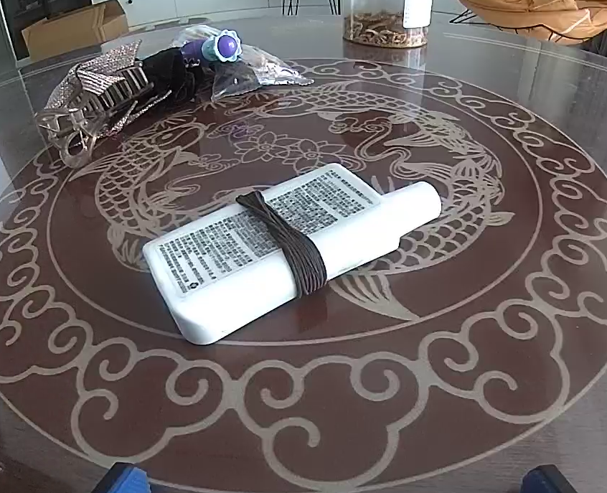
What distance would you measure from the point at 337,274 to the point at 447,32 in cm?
40.6

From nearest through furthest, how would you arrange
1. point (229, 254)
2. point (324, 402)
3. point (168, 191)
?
point (324, 402), point (229, 254), point (168, 191)

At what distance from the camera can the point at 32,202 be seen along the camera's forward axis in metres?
0.22

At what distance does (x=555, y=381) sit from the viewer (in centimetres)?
12.3

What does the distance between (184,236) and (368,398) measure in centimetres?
8.5

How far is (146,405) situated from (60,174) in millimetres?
180

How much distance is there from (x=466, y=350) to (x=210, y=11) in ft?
9.79

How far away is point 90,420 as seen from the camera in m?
0.12

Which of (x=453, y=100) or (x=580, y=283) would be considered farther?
(x=453, y=100)

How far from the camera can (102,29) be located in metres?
2.33

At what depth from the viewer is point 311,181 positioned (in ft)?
0.57

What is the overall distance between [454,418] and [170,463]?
84mm

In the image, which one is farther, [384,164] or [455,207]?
[384,164]

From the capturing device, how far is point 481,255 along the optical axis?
0.546ft

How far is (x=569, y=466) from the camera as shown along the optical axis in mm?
101

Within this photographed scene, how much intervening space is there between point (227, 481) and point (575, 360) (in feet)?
0.40

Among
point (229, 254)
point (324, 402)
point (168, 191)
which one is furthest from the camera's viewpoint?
point (168, 191)

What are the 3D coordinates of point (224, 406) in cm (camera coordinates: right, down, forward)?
(-2.4, 4.7, 12.4)

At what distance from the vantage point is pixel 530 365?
5.02 inches

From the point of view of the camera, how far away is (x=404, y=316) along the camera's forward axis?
0.478 ft

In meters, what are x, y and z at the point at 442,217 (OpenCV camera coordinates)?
(0.059, -0.014, 0.185)

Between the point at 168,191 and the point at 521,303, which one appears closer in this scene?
the point at 521,303

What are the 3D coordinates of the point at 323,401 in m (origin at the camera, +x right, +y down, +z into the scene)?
(0.006, 0.045, 0.123)
